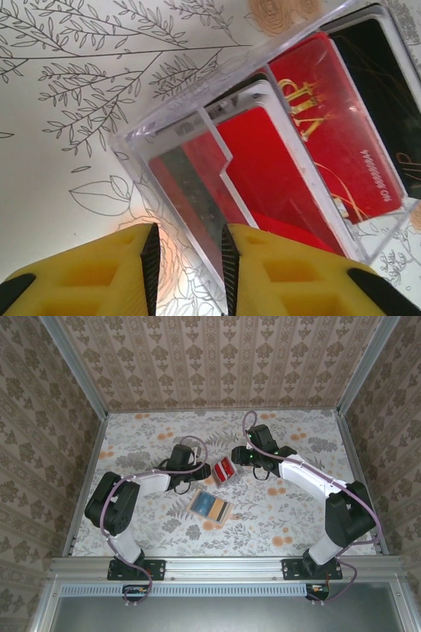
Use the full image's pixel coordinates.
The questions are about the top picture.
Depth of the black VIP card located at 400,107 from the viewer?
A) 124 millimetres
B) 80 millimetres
A

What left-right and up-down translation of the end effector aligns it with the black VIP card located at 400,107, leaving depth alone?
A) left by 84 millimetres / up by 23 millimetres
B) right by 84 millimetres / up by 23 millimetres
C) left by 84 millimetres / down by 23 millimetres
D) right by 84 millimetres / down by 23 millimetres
B

